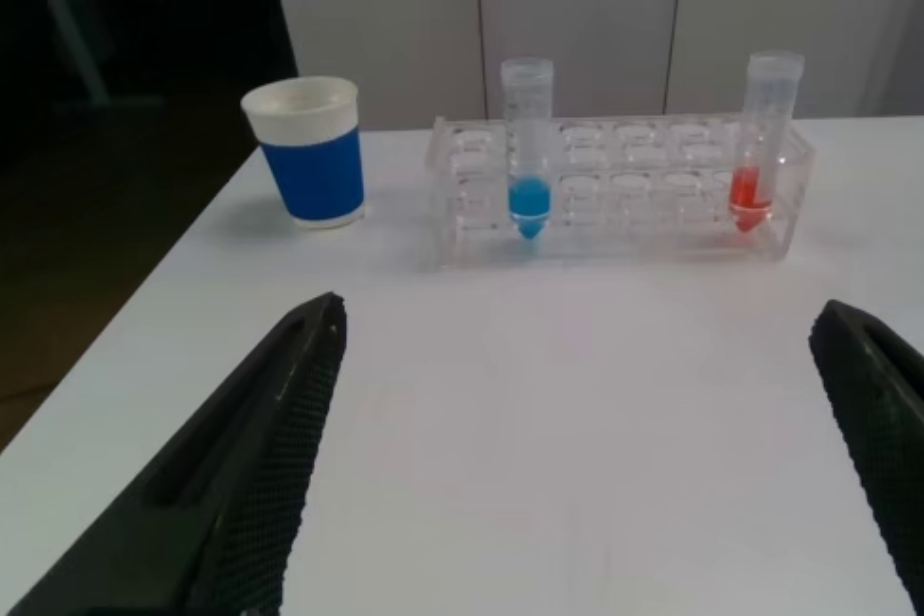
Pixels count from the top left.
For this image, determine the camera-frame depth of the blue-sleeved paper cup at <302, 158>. 42.0 centimeters
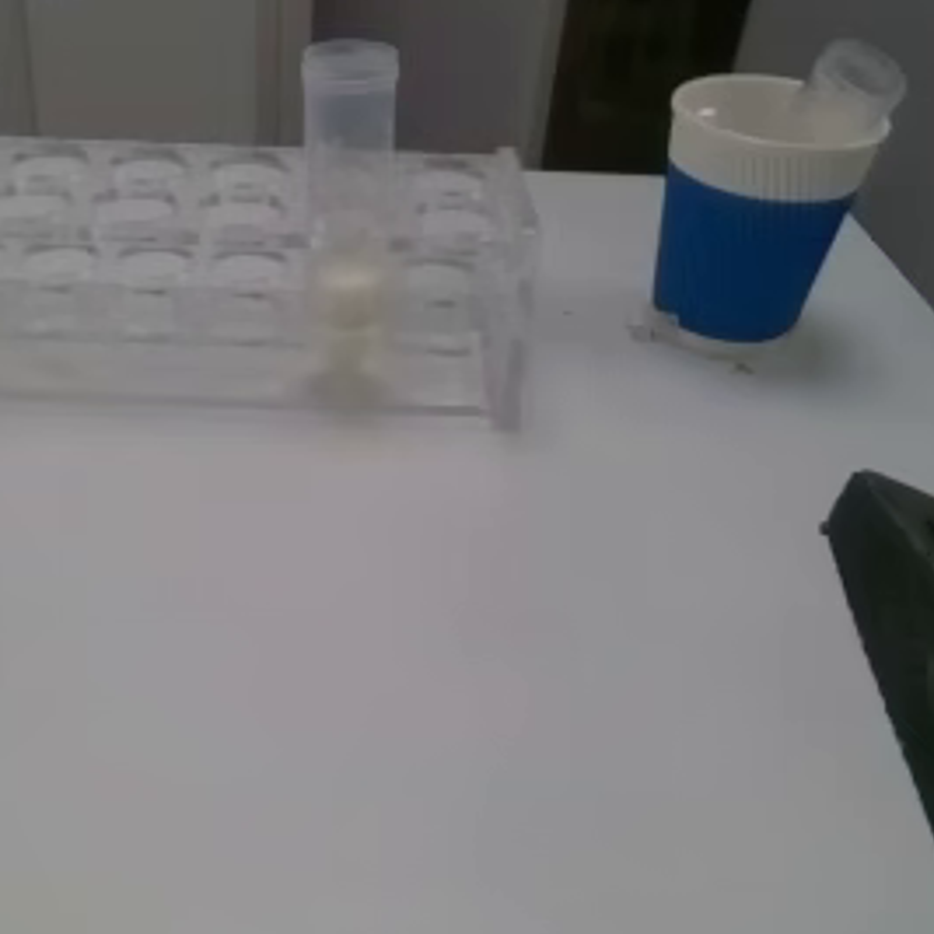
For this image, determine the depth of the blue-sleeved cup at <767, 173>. 40.3 centimeters
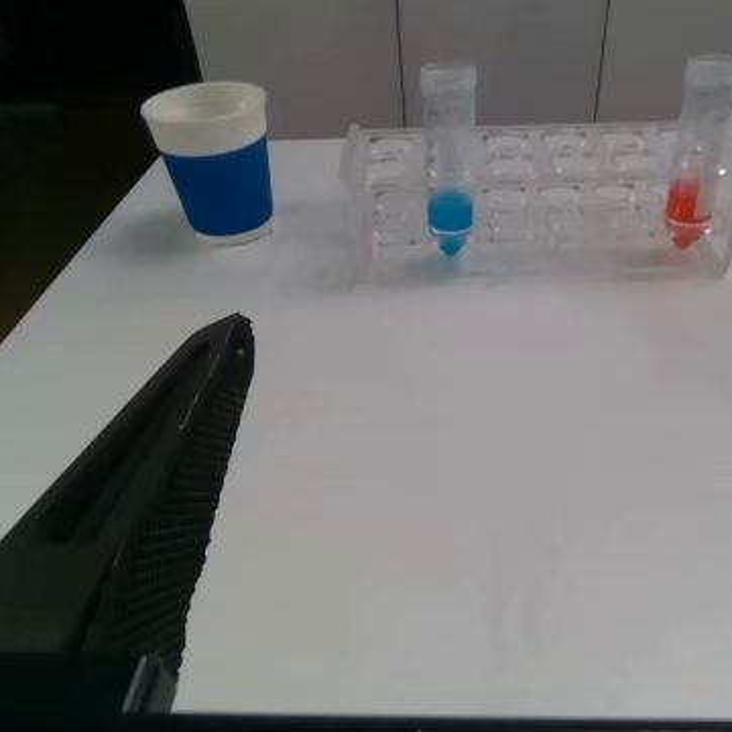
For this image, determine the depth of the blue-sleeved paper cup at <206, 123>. 39.7 centimeters
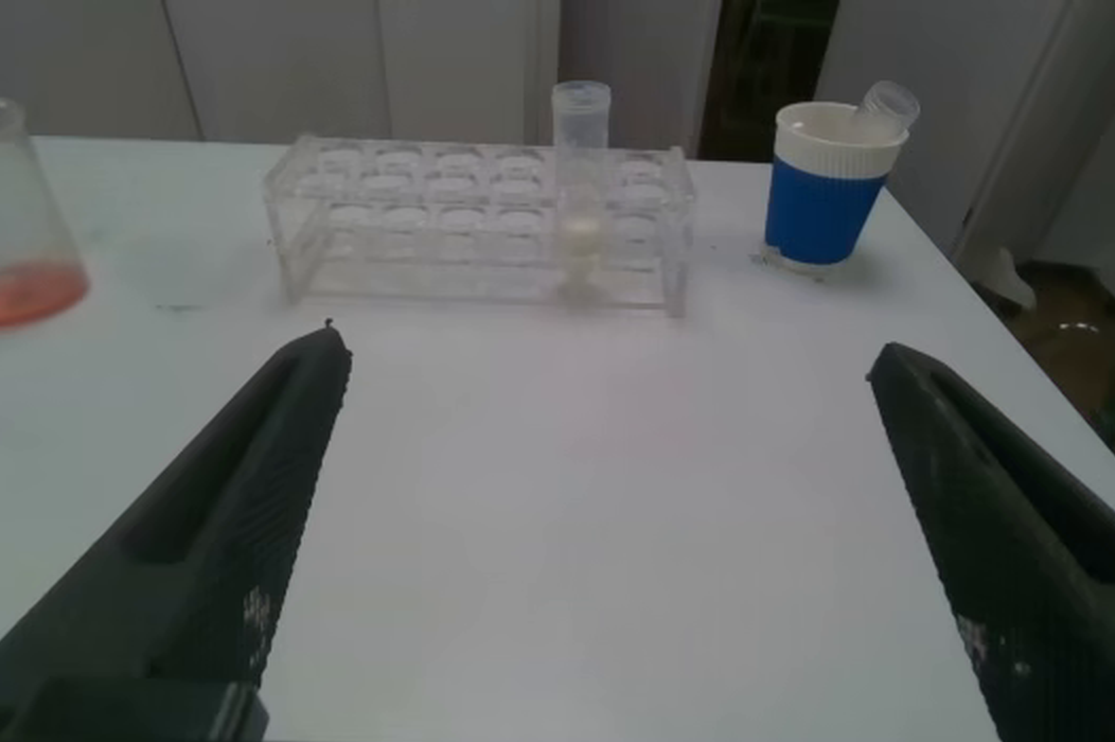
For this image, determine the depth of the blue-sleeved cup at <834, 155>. 39.9 centimeters
